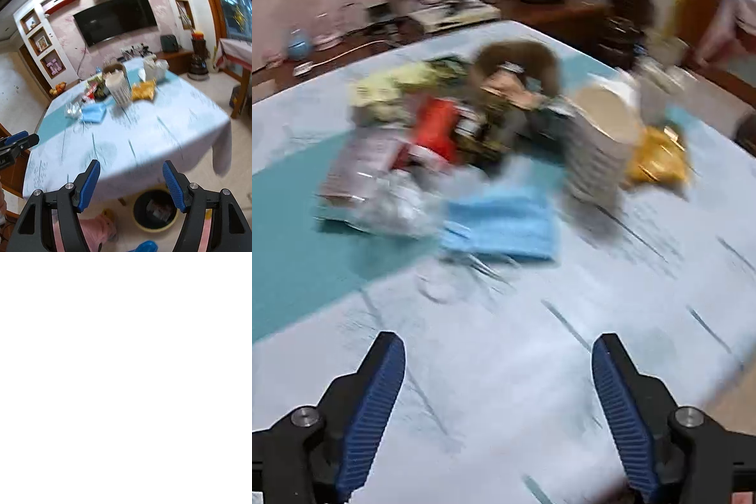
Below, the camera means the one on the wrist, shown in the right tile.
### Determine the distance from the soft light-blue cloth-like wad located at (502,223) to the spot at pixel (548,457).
about 17.7 centimeters

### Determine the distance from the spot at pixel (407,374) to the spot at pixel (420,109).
about 29.1 centimeters

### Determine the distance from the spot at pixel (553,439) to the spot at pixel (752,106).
about 237.9 centimeters

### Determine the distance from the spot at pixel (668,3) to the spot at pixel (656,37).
about 25.6 centimeters

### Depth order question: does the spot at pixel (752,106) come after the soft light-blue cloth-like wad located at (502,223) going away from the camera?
yes

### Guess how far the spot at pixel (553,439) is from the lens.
about 22.3 centimeters

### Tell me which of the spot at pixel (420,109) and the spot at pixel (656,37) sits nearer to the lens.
the spot at pixel (420,109)

